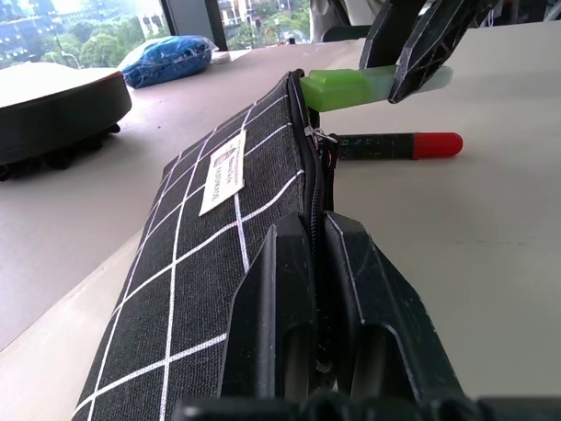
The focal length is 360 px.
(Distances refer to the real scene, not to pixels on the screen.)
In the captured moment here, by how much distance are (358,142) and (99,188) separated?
224 mm

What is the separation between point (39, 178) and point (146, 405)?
33.8cm

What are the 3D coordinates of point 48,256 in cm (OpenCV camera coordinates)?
(-15.6, 3.1, 24.1)

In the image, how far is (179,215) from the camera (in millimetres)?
177

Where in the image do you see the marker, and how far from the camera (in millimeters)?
(396, 147), 257 millimeters

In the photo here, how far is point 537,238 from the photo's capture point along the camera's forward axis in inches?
7.09

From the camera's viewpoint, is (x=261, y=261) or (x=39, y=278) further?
(x=39, y=278)

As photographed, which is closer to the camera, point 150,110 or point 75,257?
point 75,257

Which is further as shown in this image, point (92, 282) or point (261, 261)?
point (92, 282)

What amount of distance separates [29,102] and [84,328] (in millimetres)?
231

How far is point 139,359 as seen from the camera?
123 millimetres

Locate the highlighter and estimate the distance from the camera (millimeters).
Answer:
(351,85), 190 millimeters

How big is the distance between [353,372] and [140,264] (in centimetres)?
13.4

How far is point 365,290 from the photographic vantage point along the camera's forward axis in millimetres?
65

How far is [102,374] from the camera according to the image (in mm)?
129

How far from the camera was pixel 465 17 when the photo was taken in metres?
0.18

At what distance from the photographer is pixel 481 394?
0.410 feet

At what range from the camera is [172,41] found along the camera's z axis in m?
0.62

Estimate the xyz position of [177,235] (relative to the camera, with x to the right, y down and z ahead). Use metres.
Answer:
(-0.046, 0.011, 0.162)
